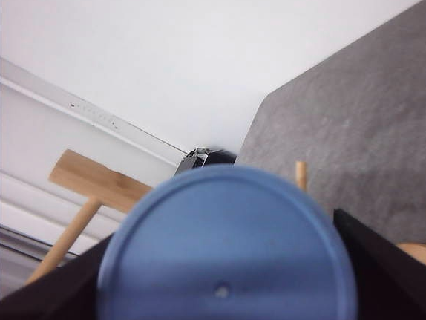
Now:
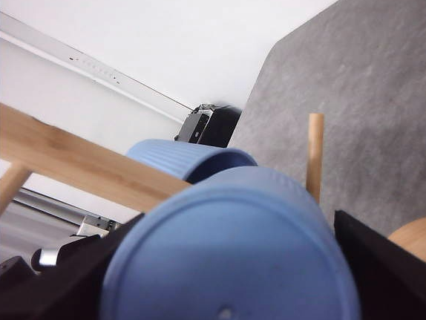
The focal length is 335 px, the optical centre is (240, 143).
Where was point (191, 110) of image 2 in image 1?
[185, 153]
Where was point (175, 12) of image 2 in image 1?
[176, 67]
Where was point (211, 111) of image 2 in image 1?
[205, 155]
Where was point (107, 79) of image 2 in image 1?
[106, 125]
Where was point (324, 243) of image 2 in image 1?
moved
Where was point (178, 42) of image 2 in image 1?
[177, 93]
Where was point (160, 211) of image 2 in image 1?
moved
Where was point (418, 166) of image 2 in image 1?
[387, 204]
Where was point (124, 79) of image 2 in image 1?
[122, 124]
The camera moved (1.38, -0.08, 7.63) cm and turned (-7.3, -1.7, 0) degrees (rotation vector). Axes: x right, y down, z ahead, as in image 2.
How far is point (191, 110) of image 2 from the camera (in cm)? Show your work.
In image 1: (185, 153)
Lens distortion: small
Without the rotation = (185, 153) rotated by (7.3, 1.7, 0) degrees = (195, 110)
Disparity in x = 195 - 191 = 4 px, too small to triangulate
Depth ≈ 173.0 cm
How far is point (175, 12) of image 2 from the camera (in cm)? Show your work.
In image 1: (176, 67)
Lens distortion: small
Without the rotation = (176, 67) rotated by (7.3, 1.7, 0) degrees = (184, 21)
Disparity in x = 184 - 175 = 9 px, too small to triangulate
Depth ≈ 98.8 cm
